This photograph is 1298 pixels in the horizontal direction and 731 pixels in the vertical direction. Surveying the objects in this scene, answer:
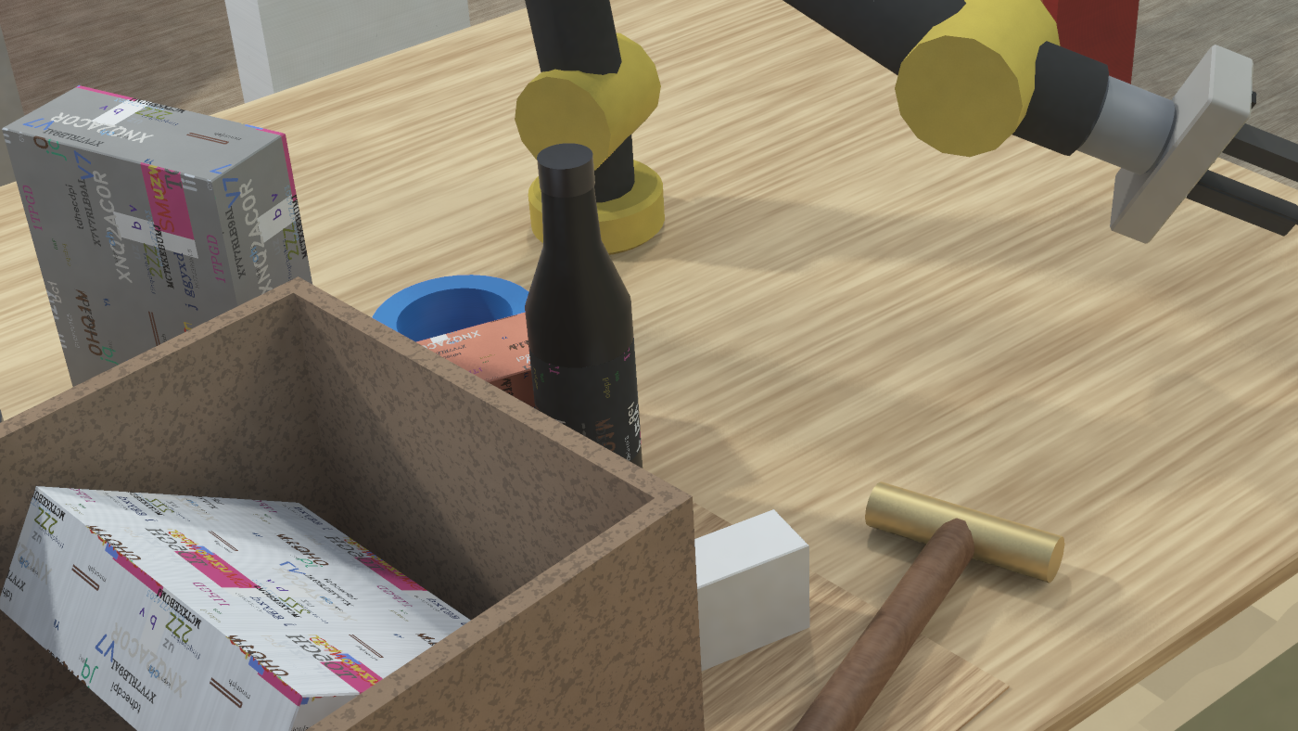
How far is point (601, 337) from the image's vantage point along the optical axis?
1019mm

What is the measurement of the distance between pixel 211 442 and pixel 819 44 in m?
0.822

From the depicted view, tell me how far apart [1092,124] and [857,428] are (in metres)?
0.235

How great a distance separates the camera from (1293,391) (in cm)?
117.1

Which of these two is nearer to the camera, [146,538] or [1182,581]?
[146,538]

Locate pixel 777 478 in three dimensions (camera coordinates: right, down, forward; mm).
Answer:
(78, 69, 1124)

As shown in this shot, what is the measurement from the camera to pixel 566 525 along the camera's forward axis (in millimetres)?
902

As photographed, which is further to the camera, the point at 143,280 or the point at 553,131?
the point at 553,131

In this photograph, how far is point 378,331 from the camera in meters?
0.965

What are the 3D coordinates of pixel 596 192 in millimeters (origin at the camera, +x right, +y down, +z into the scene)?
(-38, -126, 1348)

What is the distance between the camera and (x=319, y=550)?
3.164ft

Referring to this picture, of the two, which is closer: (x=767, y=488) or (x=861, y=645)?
(x=861, y=645)

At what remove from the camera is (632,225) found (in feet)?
4.425

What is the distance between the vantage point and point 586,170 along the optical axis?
0.980m

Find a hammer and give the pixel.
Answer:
(922, 590)

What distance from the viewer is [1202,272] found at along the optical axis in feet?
4.247

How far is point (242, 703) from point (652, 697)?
7.60 inches

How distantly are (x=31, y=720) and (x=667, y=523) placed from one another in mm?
384
